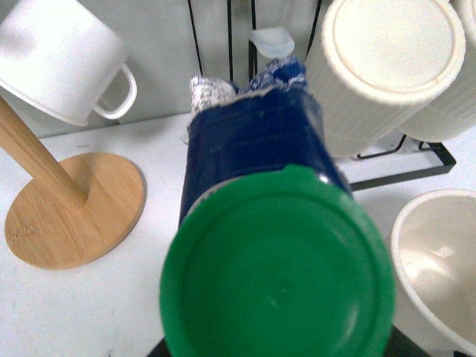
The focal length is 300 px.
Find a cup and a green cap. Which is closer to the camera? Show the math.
Cup: at (62, 57), depth ≈ 17.6 cm
Green cap: at (278, 267), depth ≈ 5.7 cm
Comparison: 5.7 < 17.6
Closer: green cap
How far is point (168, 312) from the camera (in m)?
0.054
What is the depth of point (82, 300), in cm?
23.5
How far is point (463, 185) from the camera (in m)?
0.280
